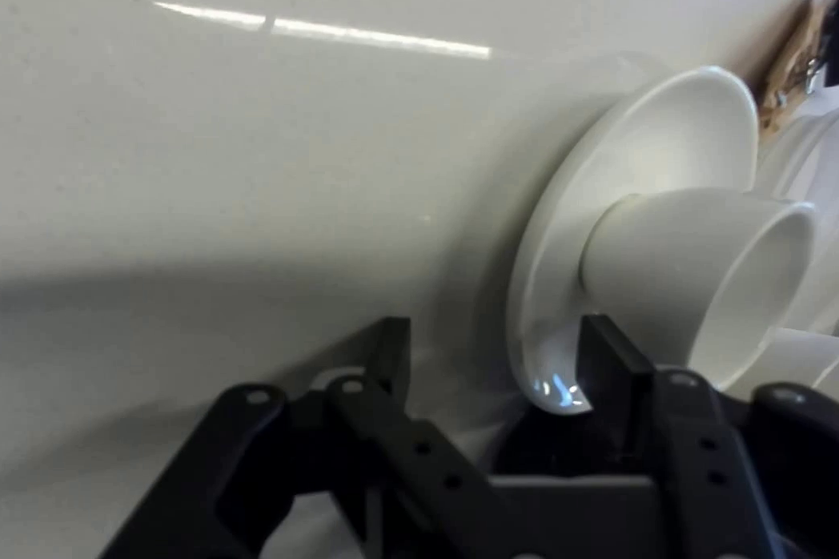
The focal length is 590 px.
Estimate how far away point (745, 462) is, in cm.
9.2
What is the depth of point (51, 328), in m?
0.110
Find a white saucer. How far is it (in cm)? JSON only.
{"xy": [672, 141], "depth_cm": 18.6}
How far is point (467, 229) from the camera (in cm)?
16.5
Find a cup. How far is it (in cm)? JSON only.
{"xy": [696, 253], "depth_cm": 15.5}
